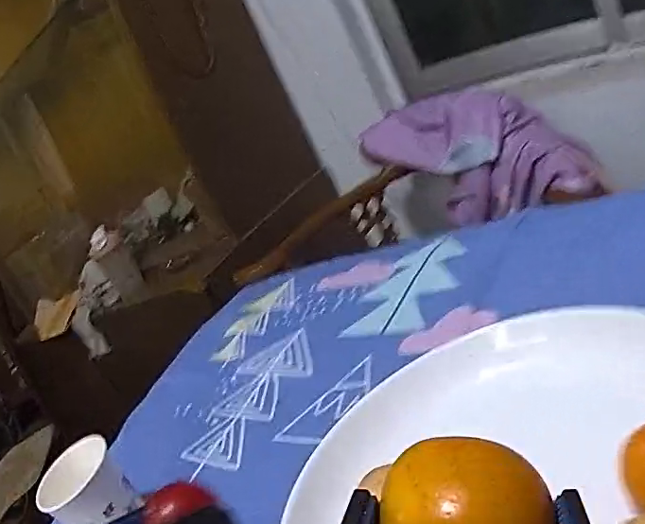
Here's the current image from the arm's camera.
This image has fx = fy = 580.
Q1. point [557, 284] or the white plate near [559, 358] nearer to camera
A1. the white plate near [559, 358]

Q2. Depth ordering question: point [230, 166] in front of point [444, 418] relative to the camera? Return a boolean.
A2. false

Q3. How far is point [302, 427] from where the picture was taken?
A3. around 0.431 m

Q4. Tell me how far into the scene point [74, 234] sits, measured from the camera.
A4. around 1.770 m

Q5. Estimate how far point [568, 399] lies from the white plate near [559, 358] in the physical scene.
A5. around 0.028 m

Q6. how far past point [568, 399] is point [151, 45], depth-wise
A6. around 0.848 m

